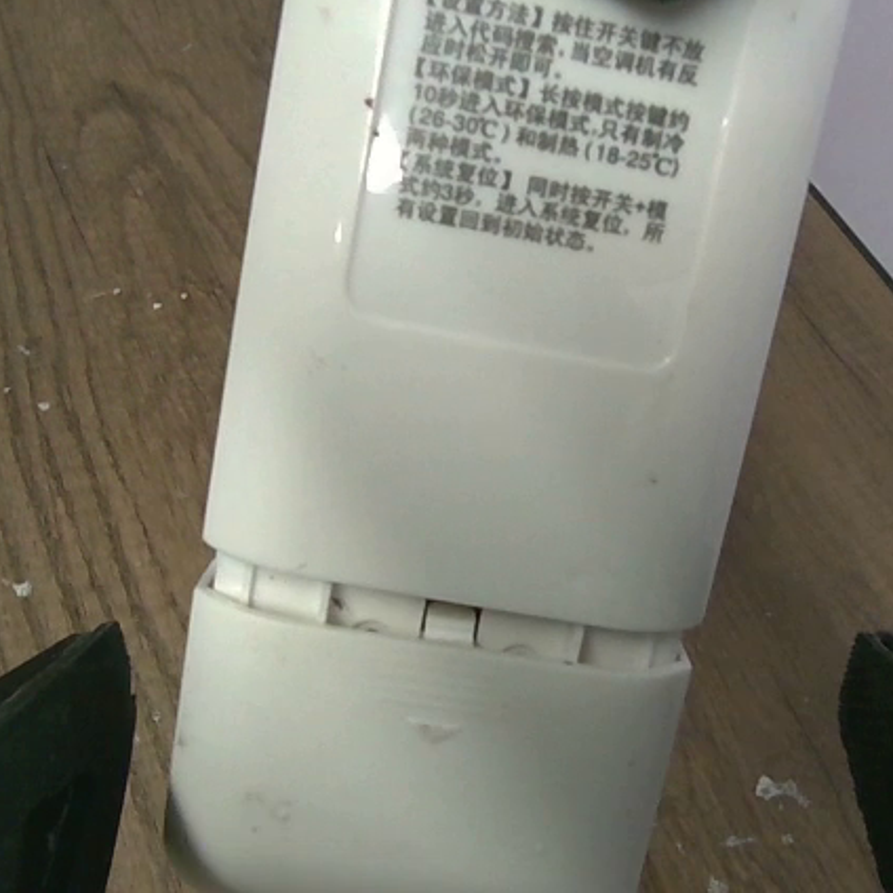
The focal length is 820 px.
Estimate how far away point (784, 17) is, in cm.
7.6
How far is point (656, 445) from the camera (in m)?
0.081
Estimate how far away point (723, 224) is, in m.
0.079
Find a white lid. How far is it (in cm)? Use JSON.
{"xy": [348, 761], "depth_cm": 8.2}
